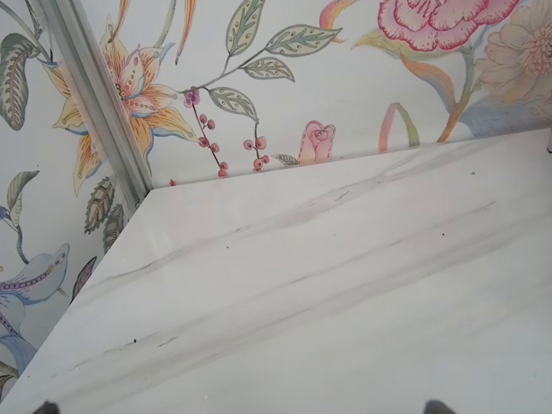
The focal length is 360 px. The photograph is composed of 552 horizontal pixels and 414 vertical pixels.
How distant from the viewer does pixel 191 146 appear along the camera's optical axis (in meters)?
0.533

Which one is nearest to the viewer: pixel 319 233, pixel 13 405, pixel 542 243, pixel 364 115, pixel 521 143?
pixel 13 405

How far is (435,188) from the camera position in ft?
1.240

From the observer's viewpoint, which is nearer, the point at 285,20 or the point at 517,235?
the point at 517,235

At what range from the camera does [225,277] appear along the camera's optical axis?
1.073ft

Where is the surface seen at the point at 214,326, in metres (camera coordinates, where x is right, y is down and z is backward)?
(-0.050, 0.088, -0.281)

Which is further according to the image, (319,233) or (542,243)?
(319,233)

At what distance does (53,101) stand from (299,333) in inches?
15.33

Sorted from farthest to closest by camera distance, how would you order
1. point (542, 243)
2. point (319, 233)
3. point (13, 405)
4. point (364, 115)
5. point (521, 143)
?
point (364, 115) > point (521, 143) > point (319, 233) > point (542, 243) > point (13, 405)

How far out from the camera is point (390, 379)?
0.731 ft

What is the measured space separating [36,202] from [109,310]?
159 mm

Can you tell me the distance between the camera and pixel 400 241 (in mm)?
323

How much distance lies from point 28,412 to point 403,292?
0.938 ft

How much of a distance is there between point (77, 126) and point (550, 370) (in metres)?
0.515

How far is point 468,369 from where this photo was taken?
0.723 feet

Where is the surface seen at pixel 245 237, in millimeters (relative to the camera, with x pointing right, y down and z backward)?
(-34, 30, -370)

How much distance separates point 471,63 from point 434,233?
0.243m

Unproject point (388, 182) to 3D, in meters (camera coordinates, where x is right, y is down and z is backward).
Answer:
(0.119, -0.024, -0.405)

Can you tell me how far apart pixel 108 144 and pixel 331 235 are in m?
0.350

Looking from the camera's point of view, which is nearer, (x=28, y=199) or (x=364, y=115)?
(x=28, y=199)

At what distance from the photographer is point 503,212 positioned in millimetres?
330

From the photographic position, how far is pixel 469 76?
46.3 centimetres

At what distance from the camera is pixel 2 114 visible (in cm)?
35.2
